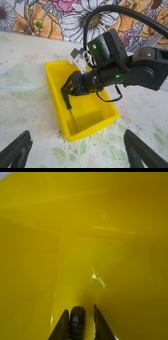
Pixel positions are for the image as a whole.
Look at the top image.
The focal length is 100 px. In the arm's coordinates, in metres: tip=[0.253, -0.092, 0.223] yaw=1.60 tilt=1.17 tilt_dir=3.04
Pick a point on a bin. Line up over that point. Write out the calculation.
Bin: at (57, 105)
Where the gripper would land: (53, 155)
Error right in the image: about -0.011 m, after correcting for the viewing angle (in raw pixels, the point is right of the landing spot)
Error up in the image: about 0.102 m
Image right, in the arm's axes = (cos(yaw), sin(yaw)) = (cos(1.60), sin(1.60)) = (-0.029, 1.000)
Image up, in the arm's axes = (-sin(yaw), cos(yaw)) = (-1.000, -0.029)
Move = error right * image right + error up * image up = -0.011 * (-0.029, 1.000) + 0.102 * (-1.000, -0.029) = (-0.102, -0.014) m
Goal = tip + move = (0.253, -0.092) + (-0.102, -0.014) = (0.151, -0.106) m
Distance to move = sqrt((-0.102)^2 + (-0.014)^2) = 0.103 m
Lined up to begin with (within 0.02 m)? 0.103 >= 0.02, so no
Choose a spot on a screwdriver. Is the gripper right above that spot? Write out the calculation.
Screwdriver: at (68, 105)
Where the gripper would land: (53, 155)
Error right in the image: about 0.030 m
Error up in the image: about 0.129 m
Image right, in the arm's axes = (cos(yaw), sin(yaw)) = (cos(1.60), sin(1.60)) = (-0.029, 1.000)
Image up, in the arm's axes = (-sin(yaw), cos(yaw)) = (-1.000, -0.029)
Move = error right * image right + error up * image up = 0.030 * (-0.029, 1.000) + 0.129 * (-1.000, -0.029) = (-0.130, 0.026) m
Goal = tip + move = (0.253, -0.092) + (-0.130, 0.026) = (0.123, -0.066) m
Distance to move = sqrt((-0.130)^2 + 0.026^2) = 0.133 m
Lined up (within 0.02 m)? 0.133 >= 0.02, so no
